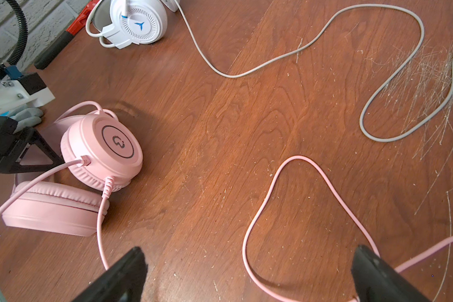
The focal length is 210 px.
Operator: I want to know how far the white headphones is from the camera.
Robot: 15.1in
Operator: What's the approach distance from the fingertips to the pink headset located at 101,151?
Robot: 6.7in
Operator: In this wrist-cam shot, is the white headphones right of the fingers? Write 1 for yes and 0 for no.
Robot: 0
Operator: Should the hand be moved left or right to match up with the pink headset located at 101,151?
Robot: Left
